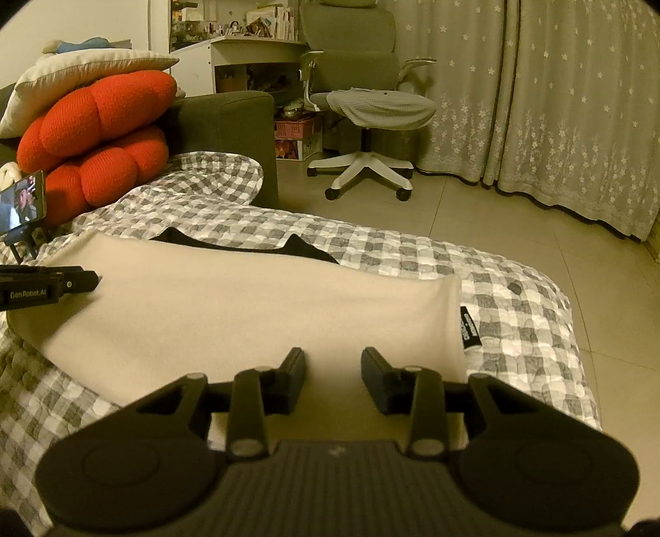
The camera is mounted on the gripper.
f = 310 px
hey which is further back, point (408, 88) or point (359, 426) point (408, 88)
Tell me whether point (570, 233) is closer to the camera than point (306, 281). Reply YES or NO. NO
What's the 3D distance point (262, 61) to point (402, 117) (mm)? Number only. 703
Roughly how far is point (408, 88) from point (306, 281) in the actual scene (mm)? Number only. 1676
